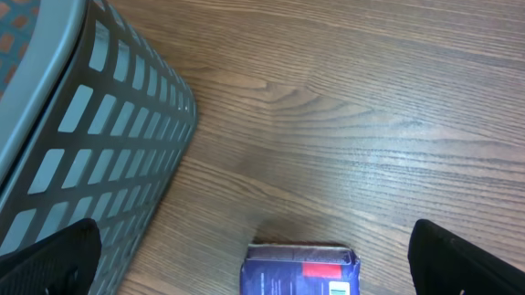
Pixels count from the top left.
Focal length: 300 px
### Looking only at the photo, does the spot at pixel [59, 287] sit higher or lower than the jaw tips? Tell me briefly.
The spot at pixel [59, 287] is lower in the photo.

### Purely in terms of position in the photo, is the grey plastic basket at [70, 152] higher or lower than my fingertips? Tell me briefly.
The grey plastic basket at [70, 152] is higher in the photo.

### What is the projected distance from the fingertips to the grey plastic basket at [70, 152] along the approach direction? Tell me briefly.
3in from the fingertips.

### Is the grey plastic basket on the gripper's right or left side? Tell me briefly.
Confirmed: left.

